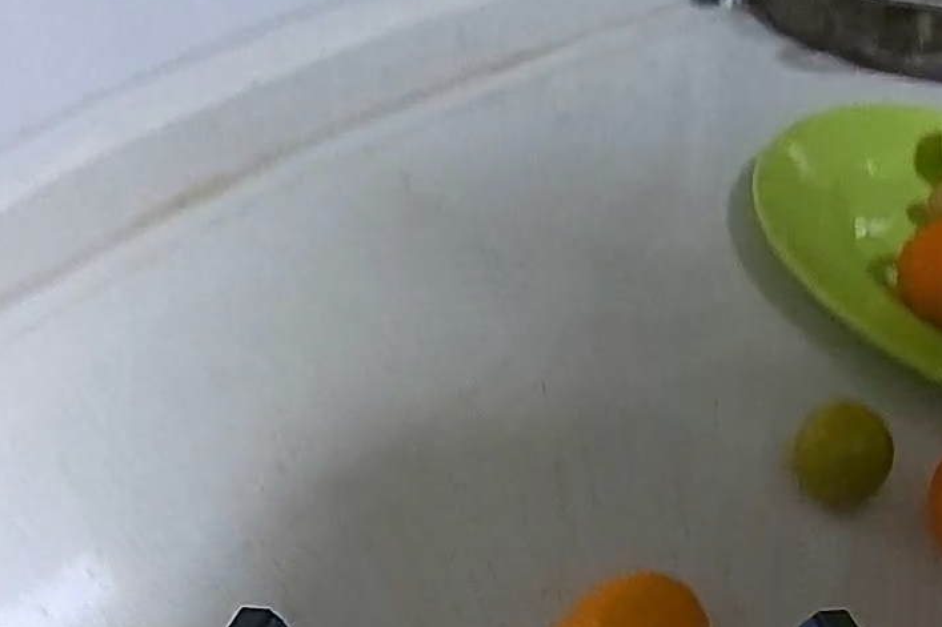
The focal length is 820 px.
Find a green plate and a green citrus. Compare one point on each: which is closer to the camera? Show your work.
Green plate: at (805, 183), depth ≈ 31.5 cm
Green citrus: at (841, 453), depth ≈ 20.7 cm
Compare the depths: 20.7 < 31.5
Closer to the camera: green citrus
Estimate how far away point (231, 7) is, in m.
0.320
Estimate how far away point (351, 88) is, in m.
0.374
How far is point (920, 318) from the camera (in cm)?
25.8
